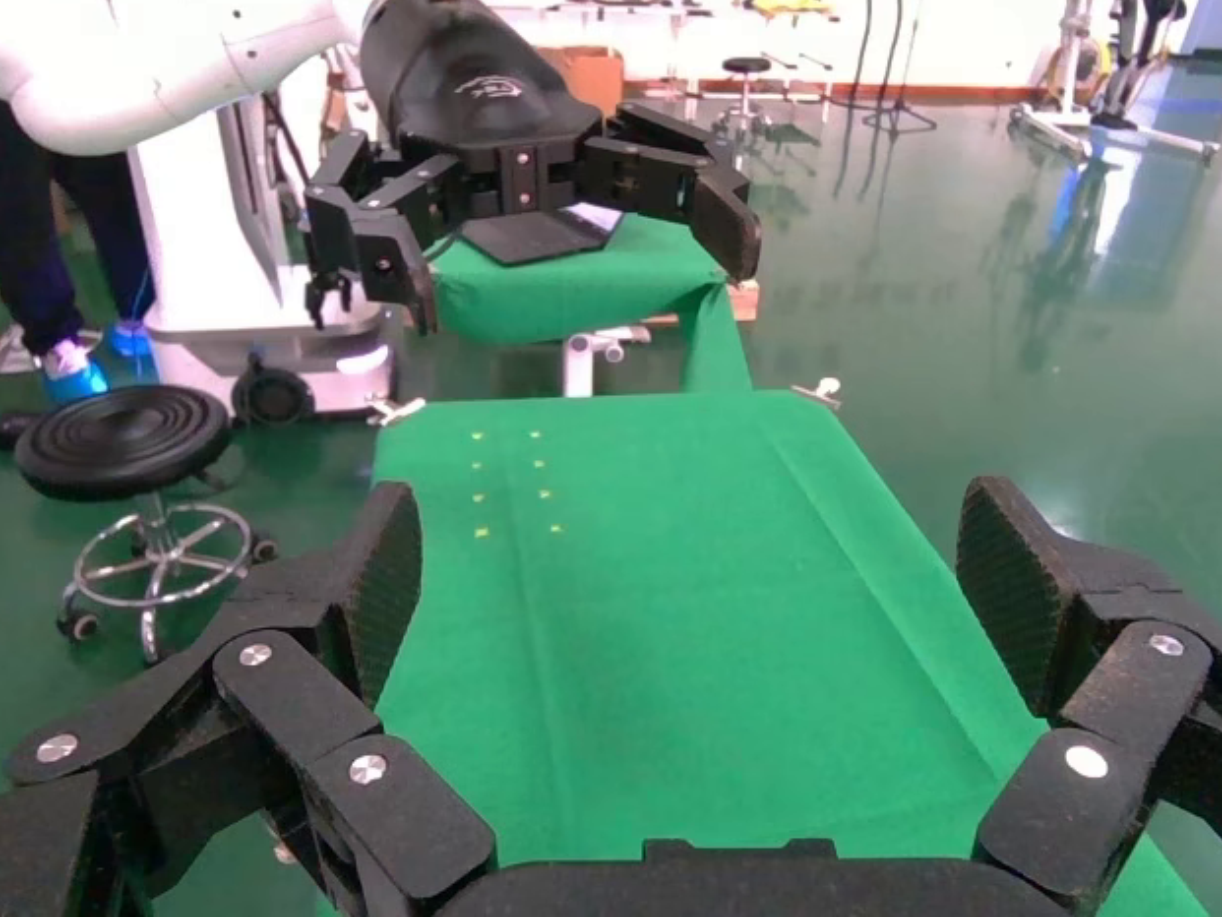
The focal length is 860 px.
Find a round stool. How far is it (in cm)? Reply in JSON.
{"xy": [130, 439], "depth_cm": 129.9}
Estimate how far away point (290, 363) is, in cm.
205.0
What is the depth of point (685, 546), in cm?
84.2
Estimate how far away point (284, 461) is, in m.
1.921
